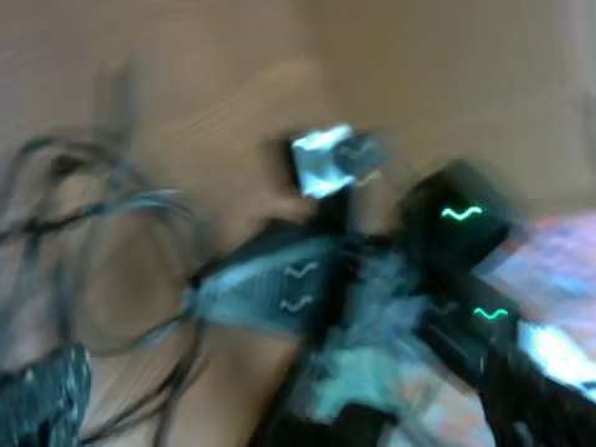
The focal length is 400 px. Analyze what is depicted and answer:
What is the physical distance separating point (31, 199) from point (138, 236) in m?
0.10

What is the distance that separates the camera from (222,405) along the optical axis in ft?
1.51

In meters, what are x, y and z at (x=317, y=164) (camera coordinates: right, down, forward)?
(0.011, -0.036, 0.246)

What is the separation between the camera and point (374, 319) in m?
0.24

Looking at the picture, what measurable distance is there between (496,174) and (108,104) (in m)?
0.69

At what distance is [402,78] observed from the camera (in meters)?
0.76

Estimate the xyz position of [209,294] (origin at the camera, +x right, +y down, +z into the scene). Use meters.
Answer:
(-0.047, 0.037, 0.210)

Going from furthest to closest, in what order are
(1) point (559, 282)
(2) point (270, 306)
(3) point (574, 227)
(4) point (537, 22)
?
(1) point (559, 282), (3) point (574, 227), (4) point (537, 22), (2) point (270, 306)

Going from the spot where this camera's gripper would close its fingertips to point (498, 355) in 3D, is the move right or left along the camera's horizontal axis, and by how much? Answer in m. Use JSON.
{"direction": "right", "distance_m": 0.049}

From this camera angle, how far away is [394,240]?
0.956 ft

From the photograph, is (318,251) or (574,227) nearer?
(318,251)

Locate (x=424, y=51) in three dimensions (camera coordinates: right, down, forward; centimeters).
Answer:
(22.3, -30.5, 71.9)

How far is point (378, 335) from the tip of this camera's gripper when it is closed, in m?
0.16

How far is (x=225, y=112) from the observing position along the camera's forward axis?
1.745 ft

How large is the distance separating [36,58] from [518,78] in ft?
2.29

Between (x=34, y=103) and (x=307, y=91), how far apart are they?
0.48m

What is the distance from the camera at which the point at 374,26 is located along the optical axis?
729mm

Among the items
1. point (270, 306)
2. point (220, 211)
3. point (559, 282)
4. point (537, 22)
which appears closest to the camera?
point (270, 306)

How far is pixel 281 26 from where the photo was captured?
2.233 feet

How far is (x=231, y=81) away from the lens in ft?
1.81

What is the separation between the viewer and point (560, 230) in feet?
2.67

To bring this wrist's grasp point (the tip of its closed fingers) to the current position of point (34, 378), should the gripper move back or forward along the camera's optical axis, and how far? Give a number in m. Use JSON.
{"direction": "back", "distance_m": 0.021}

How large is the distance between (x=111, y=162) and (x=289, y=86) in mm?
380

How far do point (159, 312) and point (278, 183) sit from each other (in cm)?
28.0

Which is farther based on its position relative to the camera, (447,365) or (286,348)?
(286,348)

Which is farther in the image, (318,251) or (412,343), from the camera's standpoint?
(412,343)

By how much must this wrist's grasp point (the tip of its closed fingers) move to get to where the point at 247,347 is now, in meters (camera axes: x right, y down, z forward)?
(-0.061, 0.123, 0.415)
